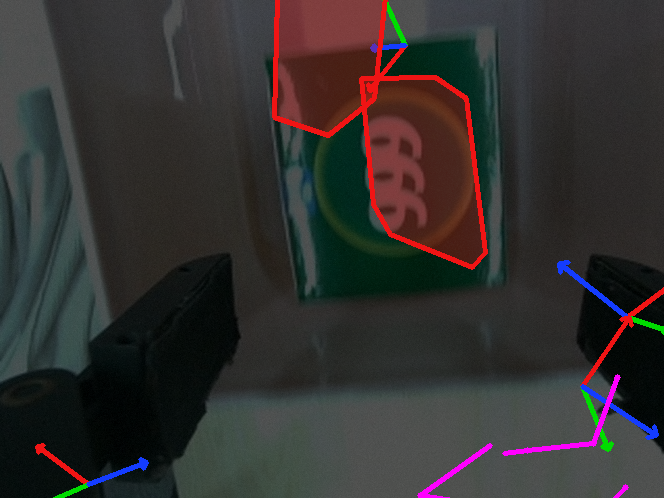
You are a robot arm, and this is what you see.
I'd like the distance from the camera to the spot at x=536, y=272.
23.0 cm

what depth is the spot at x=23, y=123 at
27.8 cm

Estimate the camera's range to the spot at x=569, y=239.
22.5 cm

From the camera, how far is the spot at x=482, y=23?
20.6 cm

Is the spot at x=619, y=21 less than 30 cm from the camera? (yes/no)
Yes

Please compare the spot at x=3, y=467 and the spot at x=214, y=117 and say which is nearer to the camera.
The spot at x=3, y=467

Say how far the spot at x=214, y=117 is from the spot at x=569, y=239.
19.0 cm

